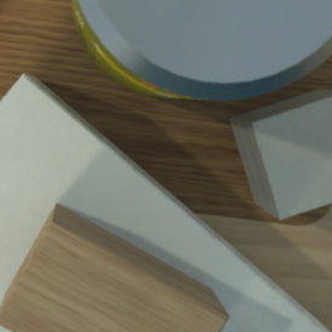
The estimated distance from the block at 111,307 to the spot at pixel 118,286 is 0.6cm.
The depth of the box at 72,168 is 21.3cm.
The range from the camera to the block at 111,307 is 18.9cm.
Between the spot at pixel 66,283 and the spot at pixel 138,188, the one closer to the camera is the spot at pixel 66,283.
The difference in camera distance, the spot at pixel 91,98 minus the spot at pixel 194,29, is 10.8cm.
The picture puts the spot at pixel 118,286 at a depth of 18.9cm.
